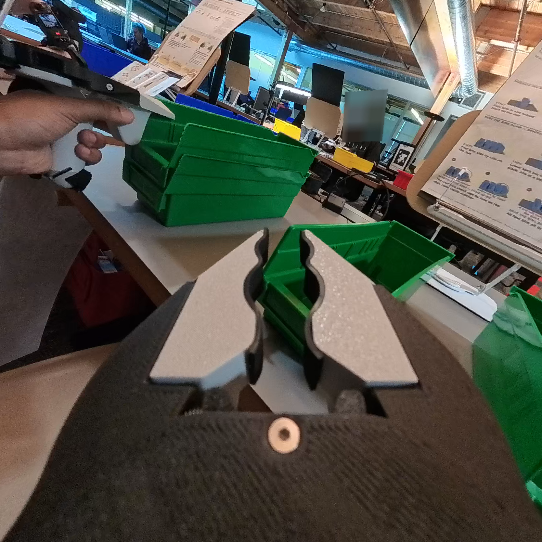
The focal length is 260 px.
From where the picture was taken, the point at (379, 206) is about 101 inches away.
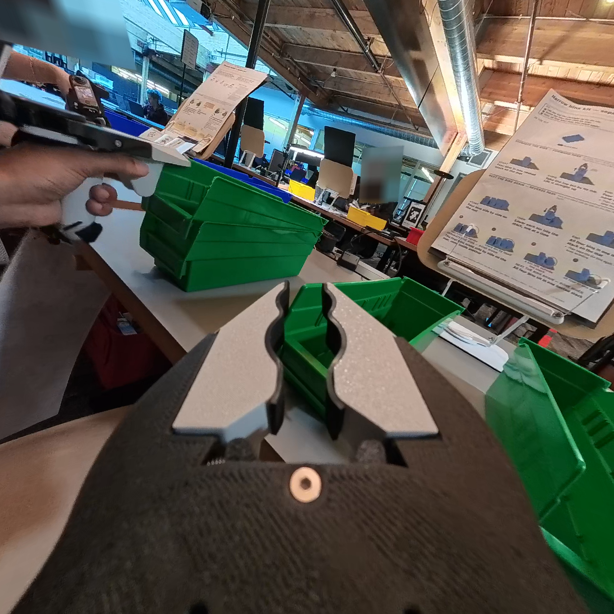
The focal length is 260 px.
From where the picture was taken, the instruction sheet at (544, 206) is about 19 inches away.
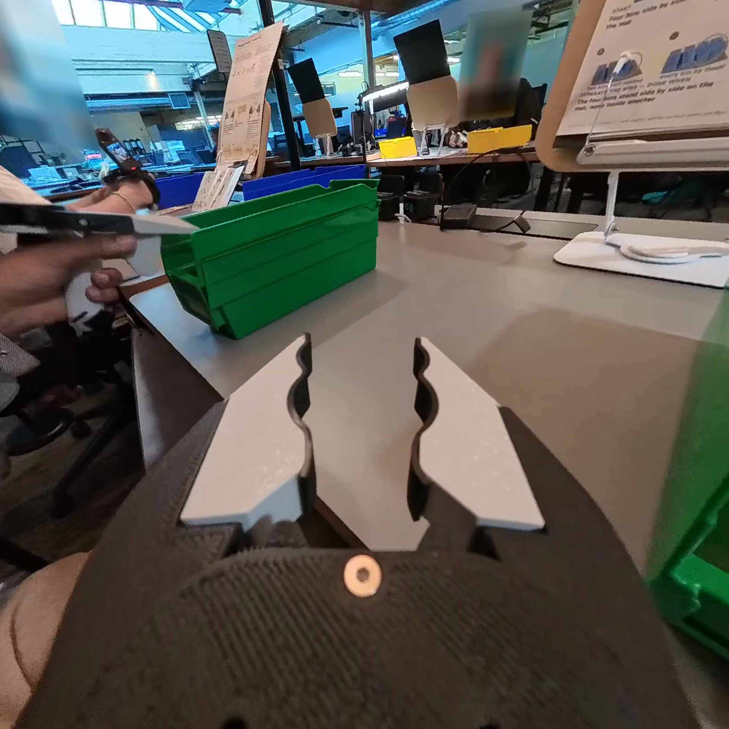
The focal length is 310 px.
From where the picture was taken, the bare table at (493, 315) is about 14 inches away.
